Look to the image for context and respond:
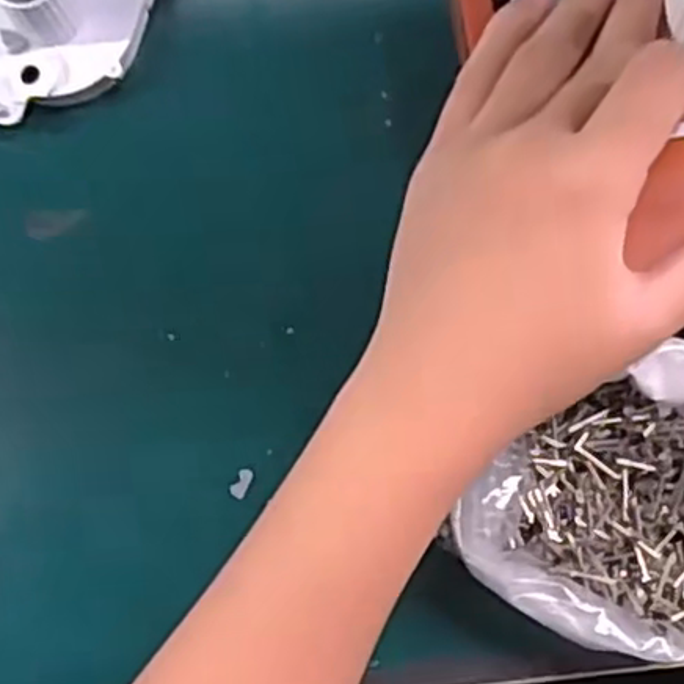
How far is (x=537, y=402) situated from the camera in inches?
10.20

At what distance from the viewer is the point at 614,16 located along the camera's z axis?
0.917ft

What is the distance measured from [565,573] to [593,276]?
10.3cm

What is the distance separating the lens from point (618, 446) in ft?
1.016

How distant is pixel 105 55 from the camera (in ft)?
1.244

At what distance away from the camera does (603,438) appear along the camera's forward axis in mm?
311

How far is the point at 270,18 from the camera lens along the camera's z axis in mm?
388

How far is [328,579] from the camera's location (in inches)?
10.73

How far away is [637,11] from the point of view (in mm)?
279

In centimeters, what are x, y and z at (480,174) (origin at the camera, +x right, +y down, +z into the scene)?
(3.7, -4.2, 25.7)

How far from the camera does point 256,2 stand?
1.282 feet

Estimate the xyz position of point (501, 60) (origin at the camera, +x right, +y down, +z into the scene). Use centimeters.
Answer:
(4.6, -7.7, 28.0)

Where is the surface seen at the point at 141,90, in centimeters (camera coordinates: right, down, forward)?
(-7.4, -9.2, 38.7)
